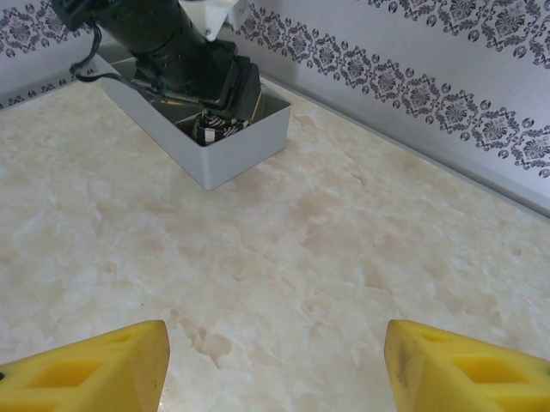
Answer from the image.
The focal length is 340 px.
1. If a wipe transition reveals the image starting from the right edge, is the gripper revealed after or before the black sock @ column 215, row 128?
before
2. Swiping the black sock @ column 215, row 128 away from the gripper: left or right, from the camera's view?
left
